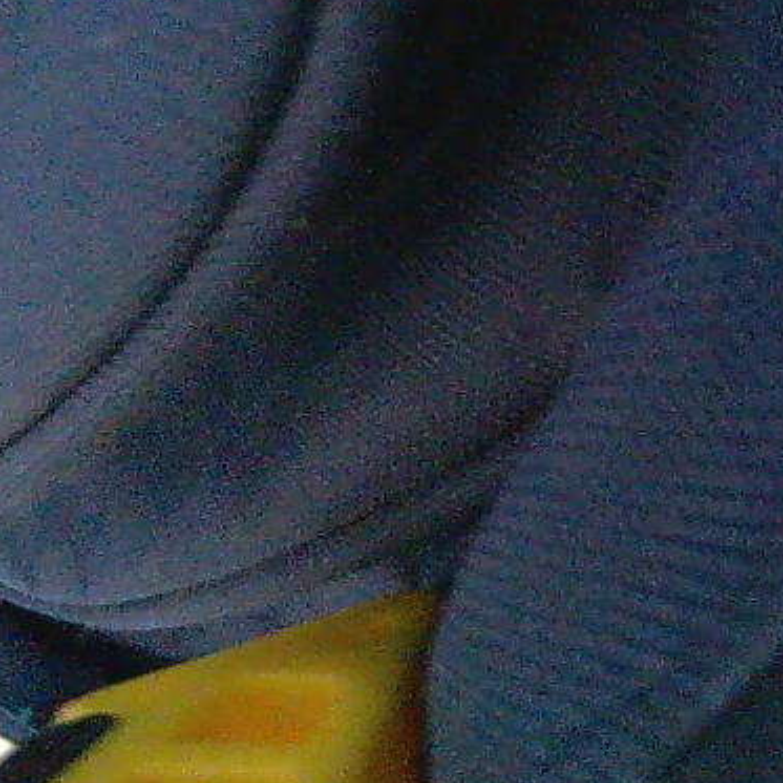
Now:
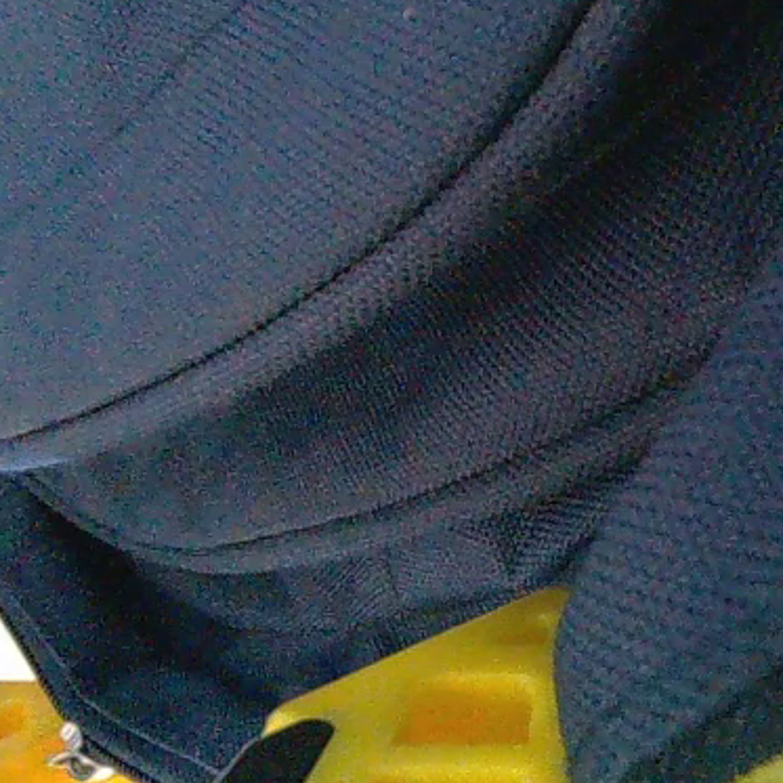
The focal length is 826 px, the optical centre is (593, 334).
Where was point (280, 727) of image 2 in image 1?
on the gripper
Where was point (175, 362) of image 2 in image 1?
[33, 385]
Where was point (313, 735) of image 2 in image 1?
on the gripper
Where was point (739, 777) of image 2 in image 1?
on the gripper
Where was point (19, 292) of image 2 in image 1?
out of view
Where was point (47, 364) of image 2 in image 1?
out of view
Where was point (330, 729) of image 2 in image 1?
on the gripper
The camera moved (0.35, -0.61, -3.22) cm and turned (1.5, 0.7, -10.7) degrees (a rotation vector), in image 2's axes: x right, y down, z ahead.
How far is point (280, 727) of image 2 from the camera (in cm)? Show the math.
Same point in image 1: it moves with the camera, so can't triangulate
Estimated depth ≈ 6.3 cm
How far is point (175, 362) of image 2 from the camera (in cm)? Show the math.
Same point in image 1: (33, 385)
Lens distortion: too large to triangulate
Estimated depth ≈ 9.8 cm
